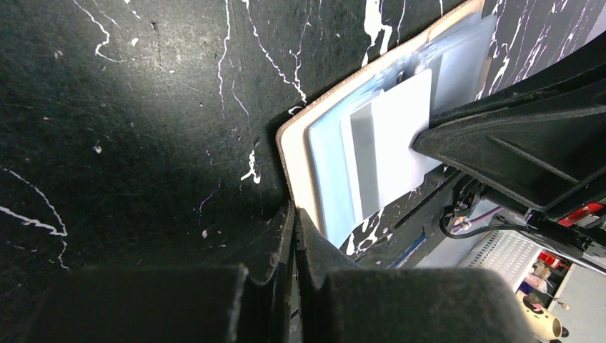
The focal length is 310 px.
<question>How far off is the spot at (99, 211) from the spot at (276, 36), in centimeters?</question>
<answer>Roughly 7.7 cm.</answer>
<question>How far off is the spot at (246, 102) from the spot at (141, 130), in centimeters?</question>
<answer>Roughly 3.5 cm.</answer>
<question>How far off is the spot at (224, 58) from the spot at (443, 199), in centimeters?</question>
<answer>Roughly 31.7 cm.</answer>
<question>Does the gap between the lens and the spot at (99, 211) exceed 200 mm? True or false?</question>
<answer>False.</answer>
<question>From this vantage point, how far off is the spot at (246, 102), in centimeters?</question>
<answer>Roughly 10.6 cm.</answer>
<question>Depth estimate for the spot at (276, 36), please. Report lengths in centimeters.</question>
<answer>Roughly 10.1 cm.</answer>
